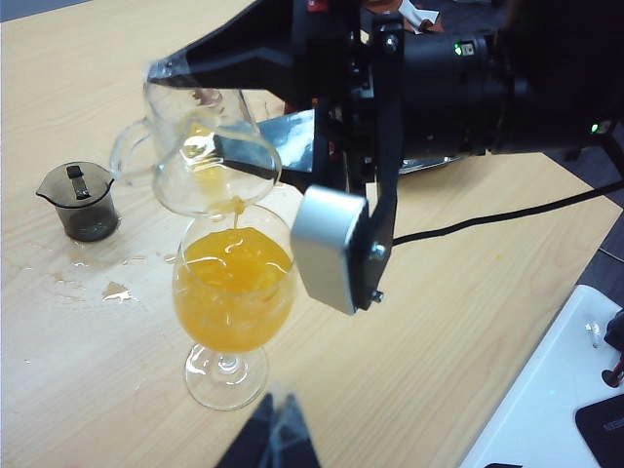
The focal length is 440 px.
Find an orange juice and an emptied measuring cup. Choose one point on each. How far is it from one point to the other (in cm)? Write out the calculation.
Orange juice: at (235, 285), depth ≈ 26.7 cm
Emptied measuring cup: at (76, 187), depth ≈ 44.8 cm
Gap across the image ≈ 20.9 cm
Depth gap = 44.8 - 26.7 = 18.1 cm
Distance = sqrt(gap across the image^2 + depth gap^2) = sqrt(20.9^2 + 18.1^2) = 27.6 cm
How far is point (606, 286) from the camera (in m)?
1.601
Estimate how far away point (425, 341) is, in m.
0.463
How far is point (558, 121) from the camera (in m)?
0.203
